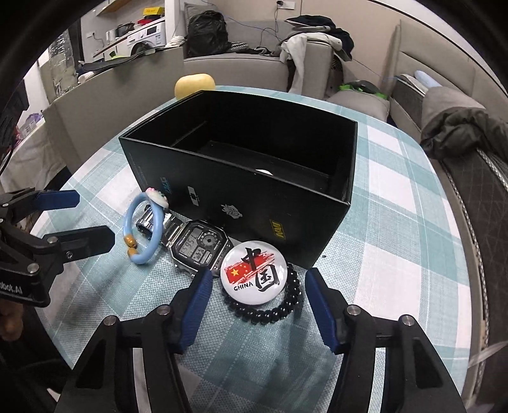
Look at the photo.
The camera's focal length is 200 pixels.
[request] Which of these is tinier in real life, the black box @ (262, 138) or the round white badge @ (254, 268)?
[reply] round white badge
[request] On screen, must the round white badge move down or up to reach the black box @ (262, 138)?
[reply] up
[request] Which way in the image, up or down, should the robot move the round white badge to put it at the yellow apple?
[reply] up
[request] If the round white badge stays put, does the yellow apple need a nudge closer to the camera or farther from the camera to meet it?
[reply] closer
